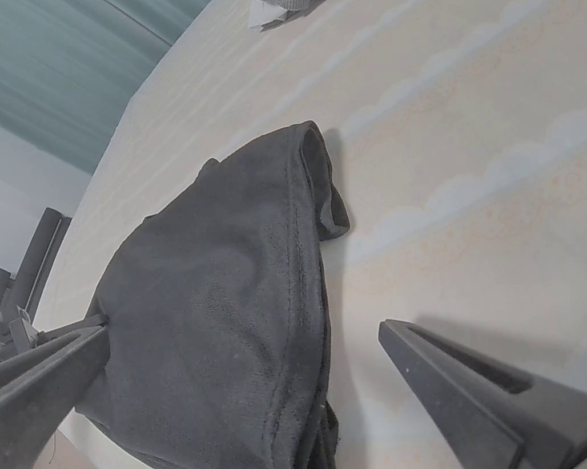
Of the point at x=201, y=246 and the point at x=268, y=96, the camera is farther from the point at x=268, y=96.
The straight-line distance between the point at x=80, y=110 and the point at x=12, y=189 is ninety-two centimetres.
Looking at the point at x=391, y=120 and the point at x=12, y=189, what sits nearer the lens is the point at x=391, y=120.
